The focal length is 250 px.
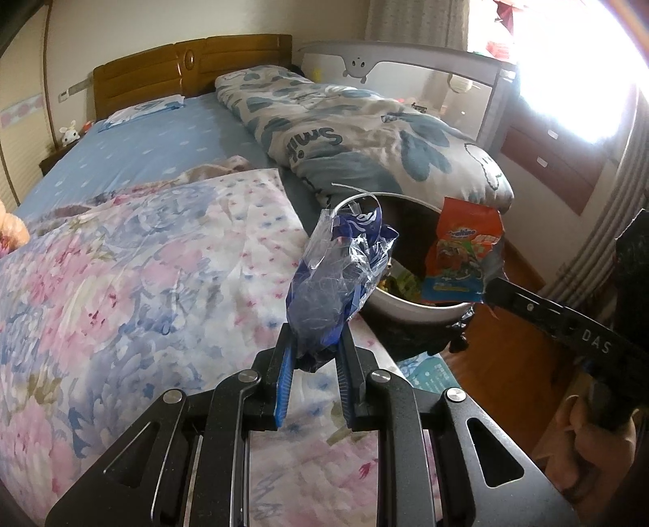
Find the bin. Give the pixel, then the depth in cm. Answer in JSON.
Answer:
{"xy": [405, 305], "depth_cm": 20.7}

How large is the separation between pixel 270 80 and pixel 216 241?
169.1cm

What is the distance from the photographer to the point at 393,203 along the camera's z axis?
0.345m

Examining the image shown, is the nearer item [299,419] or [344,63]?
[299,419]

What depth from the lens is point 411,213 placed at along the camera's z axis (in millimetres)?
350

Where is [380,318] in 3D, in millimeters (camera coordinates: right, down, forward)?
(63, 48, 224)

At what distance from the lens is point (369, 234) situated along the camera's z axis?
0.132 meters

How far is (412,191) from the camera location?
0.387 metres

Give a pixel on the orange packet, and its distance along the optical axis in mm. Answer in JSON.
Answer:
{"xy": [463, 251], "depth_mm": 154}

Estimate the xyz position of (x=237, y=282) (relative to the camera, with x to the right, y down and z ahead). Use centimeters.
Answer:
(-7.1, 1.6, 23.2)

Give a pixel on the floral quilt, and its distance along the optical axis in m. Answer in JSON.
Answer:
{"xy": [122, 284], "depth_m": 0.216}

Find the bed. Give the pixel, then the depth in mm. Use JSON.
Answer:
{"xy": [142, 158], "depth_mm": 663}

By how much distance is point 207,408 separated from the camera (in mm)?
66

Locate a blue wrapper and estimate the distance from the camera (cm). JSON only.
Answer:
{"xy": [341, 280], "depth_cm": 10.7}

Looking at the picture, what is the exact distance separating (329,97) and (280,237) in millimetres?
914

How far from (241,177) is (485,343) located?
3.825 ft

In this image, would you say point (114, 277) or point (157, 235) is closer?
point (114, 277)

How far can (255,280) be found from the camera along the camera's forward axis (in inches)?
9.28

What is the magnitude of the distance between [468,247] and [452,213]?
0.095 feet

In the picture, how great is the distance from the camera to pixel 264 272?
9.64 inches

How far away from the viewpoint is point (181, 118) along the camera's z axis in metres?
1.049
